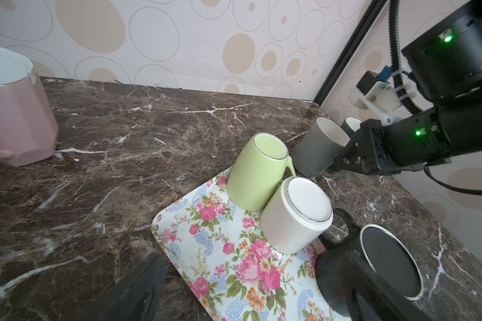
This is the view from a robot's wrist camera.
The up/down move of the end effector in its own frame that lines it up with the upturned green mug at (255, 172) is 4.1 cm down.
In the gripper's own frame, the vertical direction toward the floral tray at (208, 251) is down.
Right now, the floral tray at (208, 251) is 17.0 cm from the gripper tips.
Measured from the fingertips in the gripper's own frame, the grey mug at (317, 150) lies 13.7 cm to the right, 5.7 cm down and 27.1 cm forward.
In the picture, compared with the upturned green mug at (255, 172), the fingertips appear lower.
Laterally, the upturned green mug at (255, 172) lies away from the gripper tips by 0.8 cm to the right.
